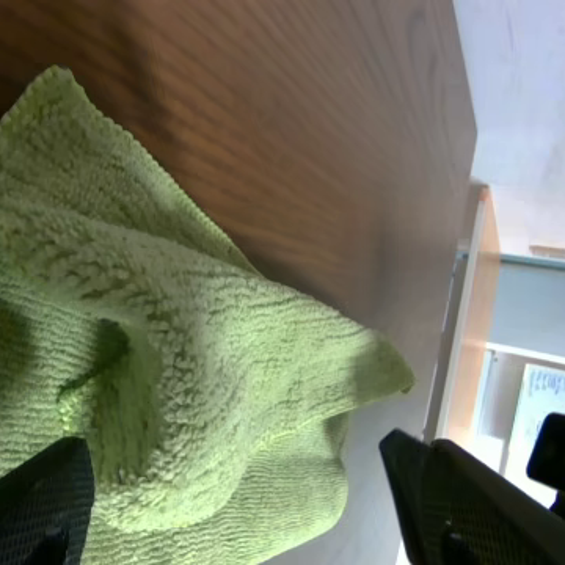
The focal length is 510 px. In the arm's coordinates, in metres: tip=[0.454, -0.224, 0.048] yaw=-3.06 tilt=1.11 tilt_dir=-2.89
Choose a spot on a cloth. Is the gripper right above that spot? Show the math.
Cloth: at (96, 242)
Where the gripper would land: (146, 430)
Gap right in the image ≈ -0.003 m
Gap up in the image ≈ 0.040 m
Image right, in the arm's axes = (cos(yaw), sin(yaw)) = (cos(-3.06), sin(-3.06)) = (-0.997, -0.082)
Image up, in the arm's axes = (-sin(yaw), cos(yaw)) = (0.082, -0.997)
Move = gap right × image right + gap up × image up = -0.003 × (-0.997, -0.082) + 0.040 × (0.082, -0.997) = (0.006, -0.040) m
Target = tip + move = (0.454, -0.224) + (0.006, -0.040) = (0.460, -0.264) m
Length of the move = √(0.006² + (-0.040)²) = 0.040 m
Lined up (within 0.02 m)? 0.040 ≥ 0.02, so no
